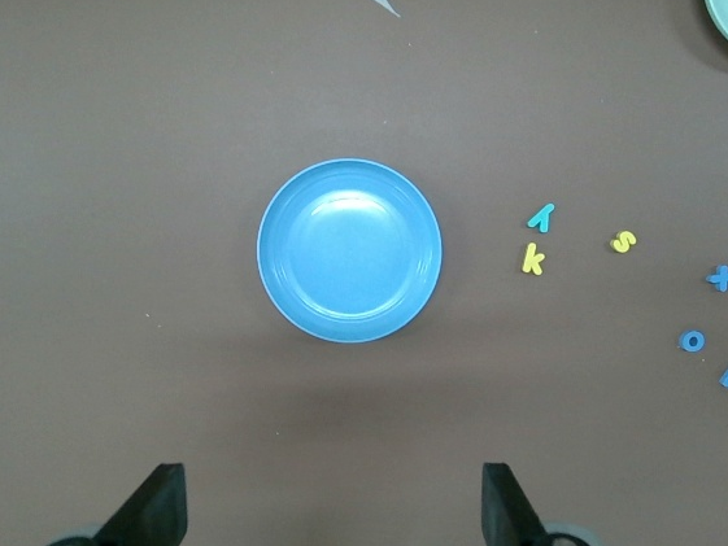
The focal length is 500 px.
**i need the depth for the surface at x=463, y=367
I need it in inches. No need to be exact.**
approximately 23 inches

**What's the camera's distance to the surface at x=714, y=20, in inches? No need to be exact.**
approximately 21 inches

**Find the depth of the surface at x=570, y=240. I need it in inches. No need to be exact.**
approximately 22 inches

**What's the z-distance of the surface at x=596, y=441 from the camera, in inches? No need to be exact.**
approximately 23 inches

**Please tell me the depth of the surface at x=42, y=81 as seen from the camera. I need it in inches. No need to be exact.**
approximately 21 inches

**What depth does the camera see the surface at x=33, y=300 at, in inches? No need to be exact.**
approximately 22 inches

